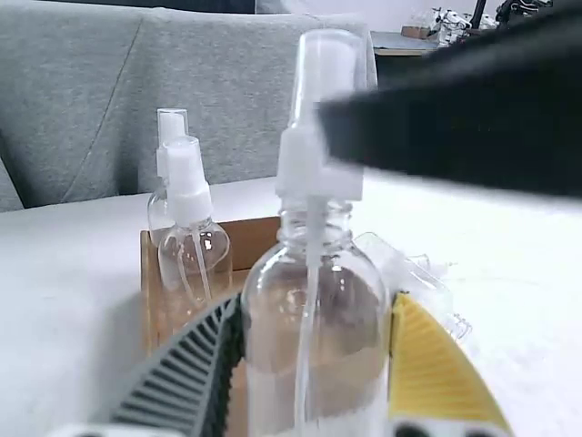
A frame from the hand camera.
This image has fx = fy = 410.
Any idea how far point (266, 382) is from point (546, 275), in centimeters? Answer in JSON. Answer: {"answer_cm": 37}
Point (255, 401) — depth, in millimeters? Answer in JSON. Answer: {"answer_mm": 120}
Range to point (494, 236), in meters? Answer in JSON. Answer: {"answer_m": 0.45}
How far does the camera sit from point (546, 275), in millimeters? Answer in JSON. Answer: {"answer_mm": 388}
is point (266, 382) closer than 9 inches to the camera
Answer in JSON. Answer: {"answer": true}
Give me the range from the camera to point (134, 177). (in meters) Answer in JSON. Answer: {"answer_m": 0.53}
